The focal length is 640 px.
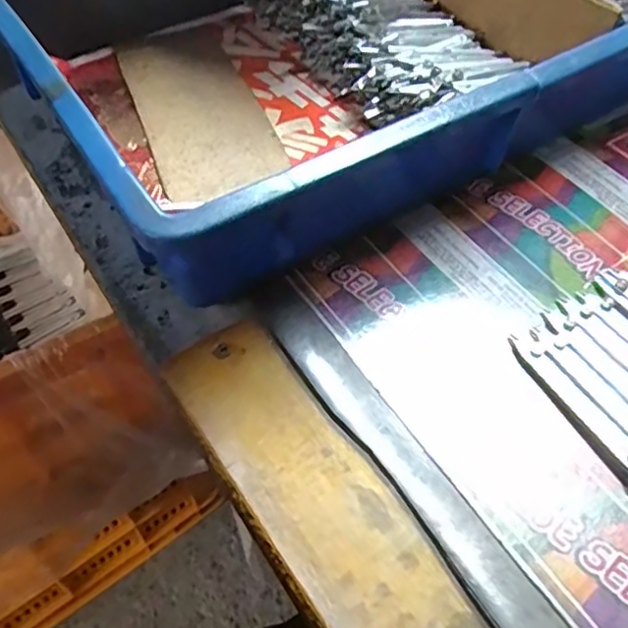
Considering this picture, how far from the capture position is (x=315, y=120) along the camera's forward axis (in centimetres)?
42.7

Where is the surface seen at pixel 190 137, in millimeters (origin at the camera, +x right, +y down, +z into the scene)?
(-79, -112, 406)

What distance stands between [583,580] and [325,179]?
0.20 meters

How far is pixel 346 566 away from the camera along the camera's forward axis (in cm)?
25.8

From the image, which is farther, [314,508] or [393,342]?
[393,342]

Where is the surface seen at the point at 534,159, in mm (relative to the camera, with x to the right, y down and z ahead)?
(137, -96, 407)

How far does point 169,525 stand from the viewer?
87.7 centimetres

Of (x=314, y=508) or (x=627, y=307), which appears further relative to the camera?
(x=627, y=307)

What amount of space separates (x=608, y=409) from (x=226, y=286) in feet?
0.63

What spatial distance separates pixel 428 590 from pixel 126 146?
12.18 inches

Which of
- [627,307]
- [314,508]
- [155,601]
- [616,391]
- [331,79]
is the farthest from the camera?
[155,601]

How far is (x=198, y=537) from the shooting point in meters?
0.91

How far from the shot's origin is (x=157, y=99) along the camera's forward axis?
427 millimetres

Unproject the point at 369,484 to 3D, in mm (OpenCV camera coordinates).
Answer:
(24, 74, 280)

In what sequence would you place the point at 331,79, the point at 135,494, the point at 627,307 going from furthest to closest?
the point at 135,494, the point at 331,79, the point at 627,307

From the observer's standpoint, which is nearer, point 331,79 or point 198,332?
point 198,332

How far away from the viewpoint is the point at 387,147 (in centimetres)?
30.5

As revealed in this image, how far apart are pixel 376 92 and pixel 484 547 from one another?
0.28m

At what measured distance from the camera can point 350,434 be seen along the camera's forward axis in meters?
0.29

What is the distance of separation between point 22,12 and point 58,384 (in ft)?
0.88

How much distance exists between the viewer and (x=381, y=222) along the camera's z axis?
0.38m

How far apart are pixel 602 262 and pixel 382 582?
216mm

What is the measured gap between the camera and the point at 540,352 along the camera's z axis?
0.32 m
